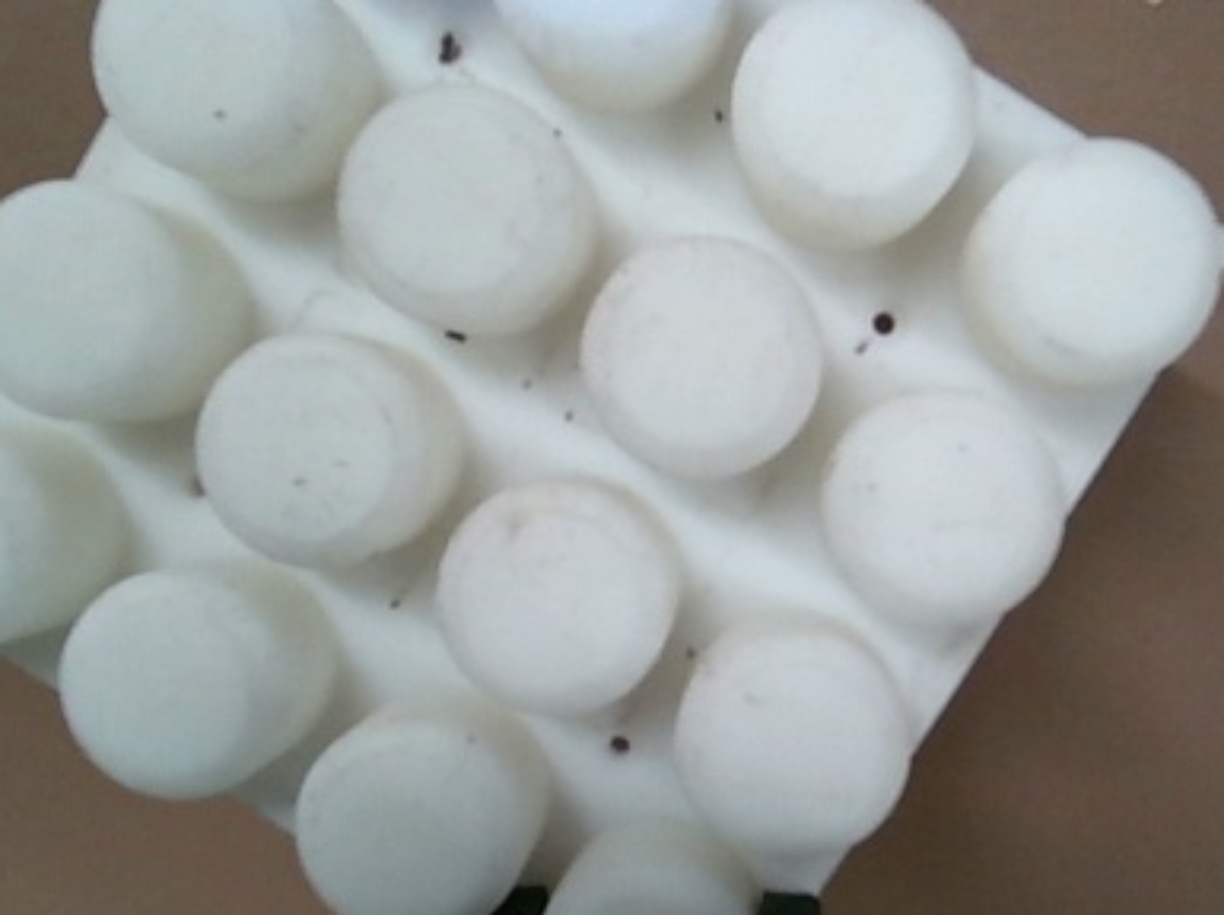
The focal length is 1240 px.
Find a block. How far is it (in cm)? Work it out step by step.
Location: (557, 360)
Opposite edges: (104, 134), (967, 665)
Size in the image = sqrt((967 - 104)**2 + (665 - 134)**2) = 1013 px
True size ~ 11.9 cm
Depth = focal length * true size / size in the image = 1240 * 11.9 / 1013 = 14.6 cm
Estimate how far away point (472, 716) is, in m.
0.142
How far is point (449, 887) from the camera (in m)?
0.136
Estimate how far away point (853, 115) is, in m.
0.126
